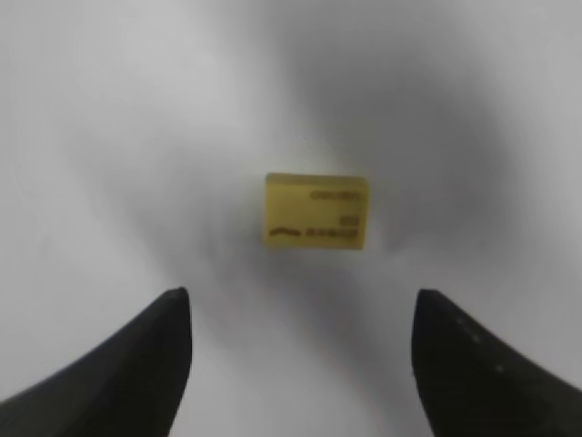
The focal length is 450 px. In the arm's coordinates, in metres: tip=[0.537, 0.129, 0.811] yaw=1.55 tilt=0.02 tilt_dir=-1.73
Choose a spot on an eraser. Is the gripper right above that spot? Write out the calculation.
Eraser: at (312, 211)
Spot straight below the gripper: (301, 264)
Error right in the picture ≈ 0.003 m
Error up in the picture ≈ 0.024 m
Picture right, in the arm's axes = (cos(yaw), sin(yaw)) = (cos(1.55), sin(1.55)) = (0.021, 1.000)
Picture up, in the arm's axes = (-sin(yaw), cos(yaw)) = (-1.000, 0.021)
Move = error right × picture right + error up × picture up = 0.003 × (0.021, 1.000) + 0.024 × (-1.000, 0.021) = (-0.024, 0.004) m
Target = tip + move = (0.537, 0.129) + (-0.024, 0.004) = (0.513, 0.133) m
Length of the move = √((-0.024)² + 0.004²) = 0.024 m
Lined up (within 0.02 m)? 0.024 ≥ 0.02, so no
